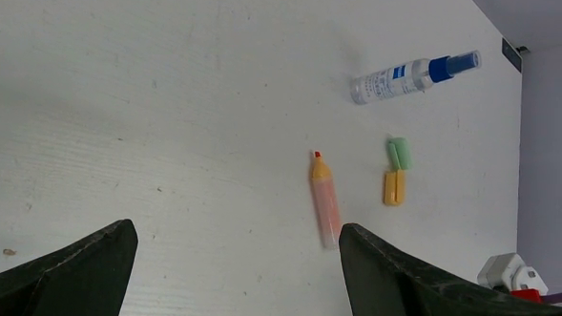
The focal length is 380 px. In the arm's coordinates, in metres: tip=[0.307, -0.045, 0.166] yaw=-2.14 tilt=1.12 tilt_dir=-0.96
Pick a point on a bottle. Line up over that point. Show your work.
Bottle: at (412, 76)
Spot straight below the gripper: (113, 226)
Offset right in the image ≈ 0.263 m
Offset up in the image ≈ 0.149 m
Image right, in the arm's axes = (cos(yaw), sin(yaw)) = (cos(-2.14), sin(-2.14)) = (-0.539, -0.842)
Image up, in the arm's axes = (-sin(yaw), cos(yaw)) = (0.842, -0.539)
Move = offset right × image right + offset up × image up = 0.263 × (-0.539, -0.842) + 0.149 × (0.842, -0.539) = (-0.016, -0.302) m
Target = tip + move = (0.307, -0.045) + (-0.016, -0.302) = (0.291, -0.347) m
Length of the move = √((-0.016)² + (-0.302)²) = 0.302 m
Lined up before moving (within 0.02 m)? 0.302 ≥ 0.02, so no
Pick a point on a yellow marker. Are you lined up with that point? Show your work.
Yellow marker: at (393, 179)
Spot straight below the gripper: (113, 226)
Offset right in the image ≈ 0.331 m
Offset up in the image ≈ 0.058 m
Image right, in the arm's axes = (cos(yaw), sin(yaw)) = (cos(-2.14), sin(-2.14)) = (-0.539, -0.842)
Image up, in the arm's axes = (-sin(yaw), cos(yaw)) = (0.842, -0.539)
Move = offset right × image right + offset up × image up = 0.331 × (-0.539, -0.842) + 0.058 × (0.842, -0.539) = (-0.130, -0.310) m
Target = tip + move = (0.307, -0.045) + (-0.130, -0.310) = (0.177, -0.355) m
Length of the move = √((-0.130)² + (-0.310)²) = 0.336 m
Lined up (within 0.02 m)? 0.336 ≥ 0.02, so no
